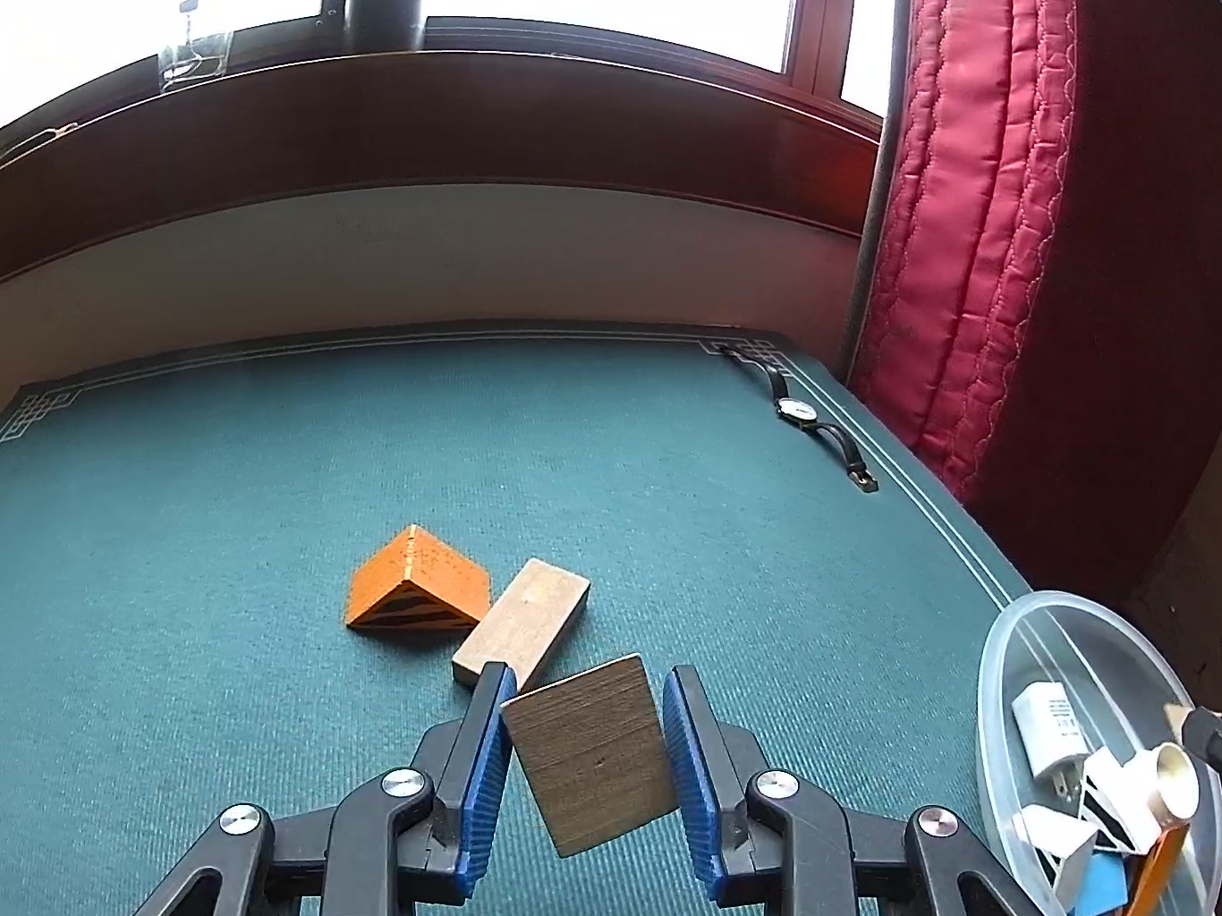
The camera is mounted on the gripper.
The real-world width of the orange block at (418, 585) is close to 3.8 cm.
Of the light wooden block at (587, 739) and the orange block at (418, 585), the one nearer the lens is the light wooden block.
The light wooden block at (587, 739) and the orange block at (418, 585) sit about 10.6 cm from each other.
